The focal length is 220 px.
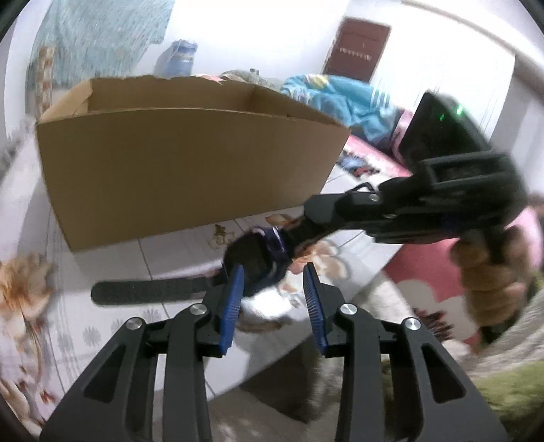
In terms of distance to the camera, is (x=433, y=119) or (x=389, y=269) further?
(x=389, y=269)

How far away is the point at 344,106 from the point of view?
0.672 metres

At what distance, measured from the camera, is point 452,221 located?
0.118m

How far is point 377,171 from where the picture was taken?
406mm

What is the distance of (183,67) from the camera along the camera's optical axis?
145.7 centimetres

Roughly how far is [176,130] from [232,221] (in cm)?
11.8

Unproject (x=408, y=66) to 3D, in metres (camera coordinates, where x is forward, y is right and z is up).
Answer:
(1.813, 1.738, 1.950)

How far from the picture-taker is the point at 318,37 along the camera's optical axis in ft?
7.024

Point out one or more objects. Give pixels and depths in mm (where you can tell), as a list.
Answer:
- watch [251, 263]: 132 mm
- flowered worktop [173, 252]: 170 mm
- tall cardboard box [180, 160]: 138 mm
- table [24, 217]

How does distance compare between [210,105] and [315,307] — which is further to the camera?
[210,105]

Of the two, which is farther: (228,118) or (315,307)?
(228,118)

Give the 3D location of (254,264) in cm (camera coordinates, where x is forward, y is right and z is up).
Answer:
(13.1, -1.1, -2.7)

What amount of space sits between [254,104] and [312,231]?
0.318 metres

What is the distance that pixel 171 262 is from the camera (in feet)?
0.532

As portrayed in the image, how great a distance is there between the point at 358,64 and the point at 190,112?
3259 mm

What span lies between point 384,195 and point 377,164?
16.17 inches

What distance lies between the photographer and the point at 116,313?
11.2 centimetres

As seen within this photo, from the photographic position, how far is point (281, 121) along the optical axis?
0.161 m
